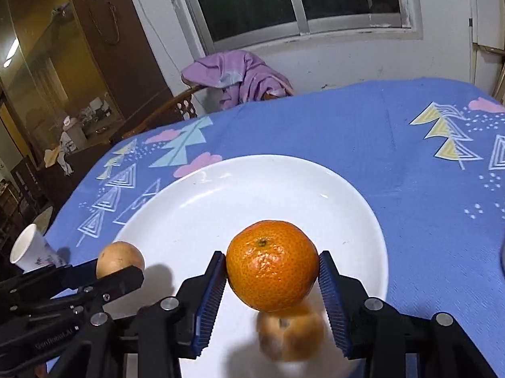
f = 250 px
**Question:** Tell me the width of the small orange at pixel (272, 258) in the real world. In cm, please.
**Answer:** 4.4 cm

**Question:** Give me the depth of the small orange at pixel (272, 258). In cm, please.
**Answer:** 10.7 cm

